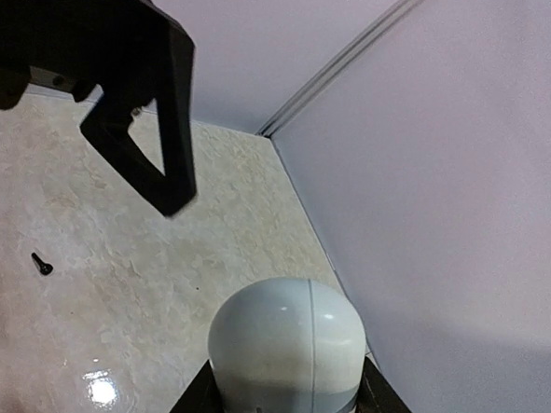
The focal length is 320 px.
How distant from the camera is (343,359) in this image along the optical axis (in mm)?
64

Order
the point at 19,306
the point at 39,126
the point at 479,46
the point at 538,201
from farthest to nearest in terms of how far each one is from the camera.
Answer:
the point at 479,46, the point at 538,201, the point at 39,126, the point at 19,306

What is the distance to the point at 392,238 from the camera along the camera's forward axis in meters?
0.626

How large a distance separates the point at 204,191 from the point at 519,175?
1.898 ft

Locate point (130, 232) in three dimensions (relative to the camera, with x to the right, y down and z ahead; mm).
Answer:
(-203, 36, 413)

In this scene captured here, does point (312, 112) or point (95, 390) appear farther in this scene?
point (312, 112)

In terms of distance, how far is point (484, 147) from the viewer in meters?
0.503

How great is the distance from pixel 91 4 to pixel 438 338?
27.37 inches

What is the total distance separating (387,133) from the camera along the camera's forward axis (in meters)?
0.640

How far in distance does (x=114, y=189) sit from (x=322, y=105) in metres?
0.526

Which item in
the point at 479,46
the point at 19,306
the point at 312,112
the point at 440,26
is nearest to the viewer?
the point at 19,306

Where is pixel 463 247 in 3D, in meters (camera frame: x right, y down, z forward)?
(0.356, 0.077, 0.528)

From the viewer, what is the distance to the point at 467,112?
52.3 centimetres

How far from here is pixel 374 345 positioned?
2.096 feet

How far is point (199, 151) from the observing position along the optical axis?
0.609m

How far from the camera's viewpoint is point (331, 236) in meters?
0.727

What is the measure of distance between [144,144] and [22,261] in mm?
297

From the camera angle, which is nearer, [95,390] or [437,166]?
[95,390]

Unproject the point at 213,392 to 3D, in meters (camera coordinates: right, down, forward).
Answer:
(-0.017, 0.050, 0.075)

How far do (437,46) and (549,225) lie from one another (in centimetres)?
42.4

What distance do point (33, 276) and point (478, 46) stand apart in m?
0.825

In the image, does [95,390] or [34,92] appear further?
[34,92]

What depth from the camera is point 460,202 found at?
0.535 metres
